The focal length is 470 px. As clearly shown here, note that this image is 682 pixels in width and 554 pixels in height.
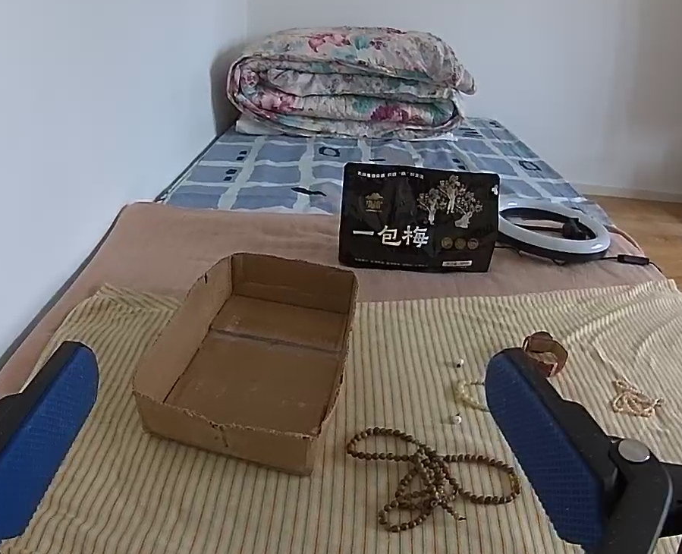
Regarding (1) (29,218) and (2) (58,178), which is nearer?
(1) (29,218)

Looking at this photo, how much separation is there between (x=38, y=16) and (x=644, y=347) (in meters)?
0.896

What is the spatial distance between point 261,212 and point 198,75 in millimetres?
524

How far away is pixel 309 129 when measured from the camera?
133.5cm

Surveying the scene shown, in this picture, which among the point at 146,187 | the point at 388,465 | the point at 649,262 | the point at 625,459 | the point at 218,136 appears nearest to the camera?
the point at 625,459

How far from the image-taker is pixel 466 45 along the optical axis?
163.9cm

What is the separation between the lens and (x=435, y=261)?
2.236ft

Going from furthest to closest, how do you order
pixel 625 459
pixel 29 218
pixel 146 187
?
1. pixel 146 187
2. pixel 29 218
3. pixel 625 459

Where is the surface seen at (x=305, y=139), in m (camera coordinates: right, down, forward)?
(-0.100, -0.397, 1.312)

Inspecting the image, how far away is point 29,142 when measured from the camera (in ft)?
1.536

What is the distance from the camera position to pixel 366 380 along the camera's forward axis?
489 millimetres

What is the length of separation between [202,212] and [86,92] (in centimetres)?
29.8

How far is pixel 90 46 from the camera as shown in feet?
1.869

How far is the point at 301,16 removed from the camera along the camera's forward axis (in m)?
1.584

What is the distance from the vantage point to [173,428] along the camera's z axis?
368 mm

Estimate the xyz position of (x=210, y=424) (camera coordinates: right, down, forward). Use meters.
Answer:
(-0.100, 0.119, 0.348)

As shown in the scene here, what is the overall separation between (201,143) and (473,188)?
2.737ft

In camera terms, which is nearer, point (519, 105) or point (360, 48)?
point (360, 48)

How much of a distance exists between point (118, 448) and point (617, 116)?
7.176ft

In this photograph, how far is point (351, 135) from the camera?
135.5cm

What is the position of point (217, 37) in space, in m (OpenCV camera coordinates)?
(-0.358, -0.706, 1.222)

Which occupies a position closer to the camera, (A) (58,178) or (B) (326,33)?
(A) (58,178)

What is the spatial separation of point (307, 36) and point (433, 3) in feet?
2.156
